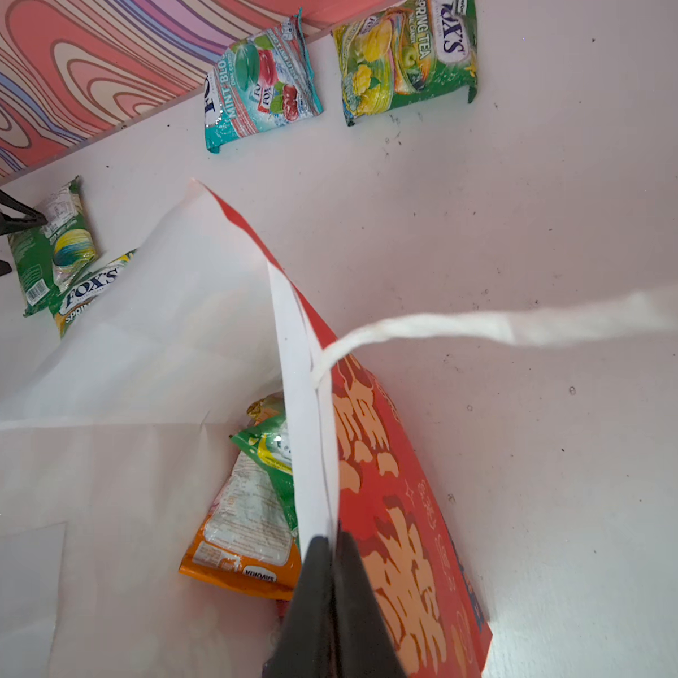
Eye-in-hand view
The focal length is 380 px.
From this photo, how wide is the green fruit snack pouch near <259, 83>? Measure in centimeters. 13.4 centimeters
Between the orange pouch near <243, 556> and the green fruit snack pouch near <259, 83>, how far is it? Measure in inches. 18.1 inches
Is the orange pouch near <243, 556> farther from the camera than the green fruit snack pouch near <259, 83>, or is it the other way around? The green fruit snack pouch
